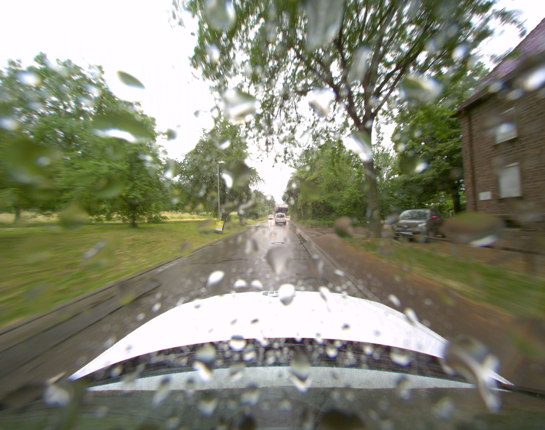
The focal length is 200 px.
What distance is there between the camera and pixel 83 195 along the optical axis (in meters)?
11.4

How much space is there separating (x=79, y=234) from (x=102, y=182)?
9.09 ft

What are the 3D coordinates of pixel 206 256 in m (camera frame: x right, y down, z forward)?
(-2.80, 1.68, 8.15)

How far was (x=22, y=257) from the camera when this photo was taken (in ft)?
17.5

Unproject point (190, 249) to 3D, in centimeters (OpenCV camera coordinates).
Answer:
(-406, 168, 969)

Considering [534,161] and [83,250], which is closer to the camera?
[83,250]

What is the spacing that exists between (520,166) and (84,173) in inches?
926

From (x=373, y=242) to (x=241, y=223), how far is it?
23.6 metres

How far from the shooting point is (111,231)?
33.8 feet

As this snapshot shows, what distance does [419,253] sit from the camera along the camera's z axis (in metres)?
6.48

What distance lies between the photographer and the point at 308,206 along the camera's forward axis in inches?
1027

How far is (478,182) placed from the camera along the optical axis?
13.6 m

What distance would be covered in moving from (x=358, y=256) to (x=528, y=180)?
12.0 m

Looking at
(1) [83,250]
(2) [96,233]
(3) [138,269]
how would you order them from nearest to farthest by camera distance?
(3) [138,269] → (1) [83,250] → (2) [96,233]

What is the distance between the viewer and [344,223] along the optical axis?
21152mm

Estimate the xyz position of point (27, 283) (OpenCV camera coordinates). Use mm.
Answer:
(-5469, 1507, 4488)

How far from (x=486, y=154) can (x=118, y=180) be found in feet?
73.8

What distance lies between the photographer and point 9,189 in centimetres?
659

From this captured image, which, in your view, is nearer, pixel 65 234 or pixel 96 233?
pixel 65 234

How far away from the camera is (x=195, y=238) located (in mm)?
13108

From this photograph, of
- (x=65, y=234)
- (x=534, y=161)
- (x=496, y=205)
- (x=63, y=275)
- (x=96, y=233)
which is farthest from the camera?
(x=496, y=205)

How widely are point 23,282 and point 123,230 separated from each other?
6.96 m
